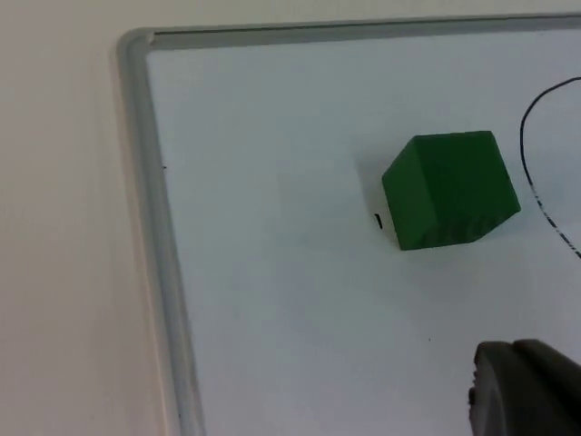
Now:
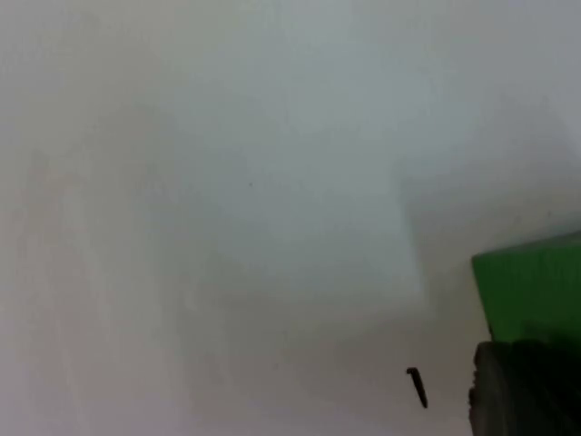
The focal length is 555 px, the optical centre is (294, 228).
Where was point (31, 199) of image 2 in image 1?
[226, 139]
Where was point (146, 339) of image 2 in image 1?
[268, 193]
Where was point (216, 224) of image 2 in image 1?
[297, 156]
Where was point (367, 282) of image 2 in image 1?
[358, 184]
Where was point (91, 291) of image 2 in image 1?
[247, 173]
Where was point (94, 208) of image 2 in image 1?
[250, 144]
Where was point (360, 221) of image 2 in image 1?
[355, 161]
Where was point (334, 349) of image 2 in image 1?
[344, 207]
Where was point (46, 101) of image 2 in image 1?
[233, 106]
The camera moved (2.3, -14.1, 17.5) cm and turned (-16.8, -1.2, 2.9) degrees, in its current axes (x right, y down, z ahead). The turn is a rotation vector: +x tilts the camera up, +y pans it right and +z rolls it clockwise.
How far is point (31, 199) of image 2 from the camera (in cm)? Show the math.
Match in image 1: (226, 139)
Lens distortion: small
Corrected for the turn = (226, 139) rotated by (16.8, 1.2, -2.9) degrees = (223, -37)
Shift in y = -37 − 199 = -236 px
Pixels from centre = -37 − 228 = -265 px
Depth = (focal length × move down − pixels from centre × move ahead) / shift = (555 × (-14.1) − (-265) × 17.5) / (-236) = (-7825.5 − (-4637.5)) / (-236) = -3188 / (-236) = 13.5 cm
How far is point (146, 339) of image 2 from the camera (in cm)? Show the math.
Match in image 1: (268, 193)
Lens distortion: small
Corrected for the turn = (268, 193) rotated by (16.8, 1.2, -2.9) degrees = (272, 23)
Shift in y = 23 − 339 = -316 px
Pixels from centre = 23 − 228 = -205 px
Depth = (focal length × move down − pixels from centre × move ahead) / shift = (555 × (-14.1) − (-205) × 17.5) / (-316) = (-7825.5 − (-3587.5)) / (-316) = -4238 / (-316) = 13.4 cm
